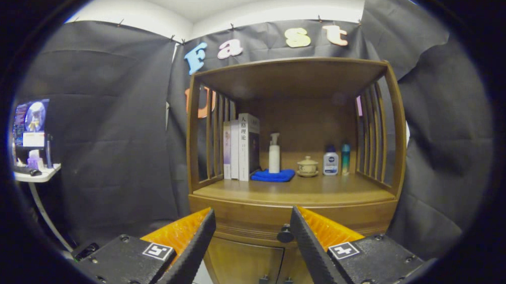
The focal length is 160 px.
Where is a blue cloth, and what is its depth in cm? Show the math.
Pixel: (262, 175)
Opposite edges: (251, 175), (293, 175)
Size in the image = 293 − 251 = 42 px
True size ≈ 14.8 cm
Depth = focal length × true size / size in the image = 160 × 14.8 / 42 = 56.4 cm
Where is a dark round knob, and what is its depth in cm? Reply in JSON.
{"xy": [284, 237], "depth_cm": 28.7}
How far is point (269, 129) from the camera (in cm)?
70.4
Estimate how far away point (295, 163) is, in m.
0.662
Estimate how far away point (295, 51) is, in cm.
101.0
